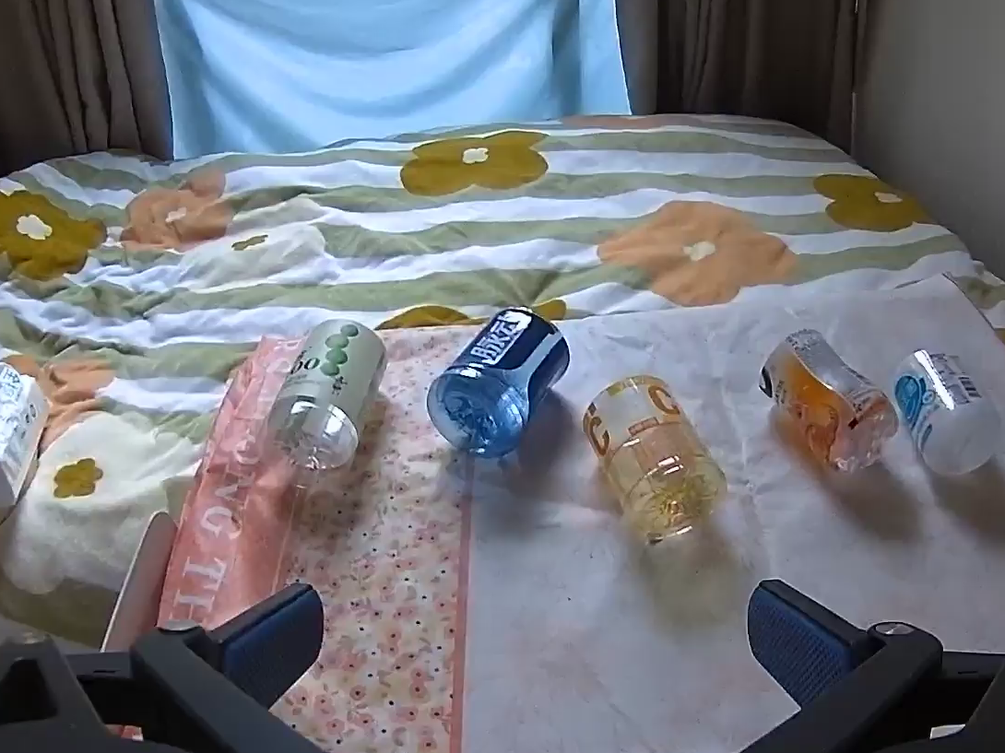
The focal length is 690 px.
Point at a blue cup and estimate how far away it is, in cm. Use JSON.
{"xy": [499, 384], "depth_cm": 40.4}
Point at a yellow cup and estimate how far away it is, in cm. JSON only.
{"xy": [656, 460], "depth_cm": 35.9}
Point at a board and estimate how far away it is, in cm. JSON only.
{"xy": [596, 652], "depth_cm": 33.8}
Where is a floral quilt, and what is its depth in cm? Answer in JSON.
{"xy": [457, 228], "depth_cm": 101.4}
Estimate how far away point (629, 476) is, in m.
0.37
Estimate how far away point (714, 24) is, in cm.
129.9
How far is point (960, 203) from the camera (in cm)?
107.1
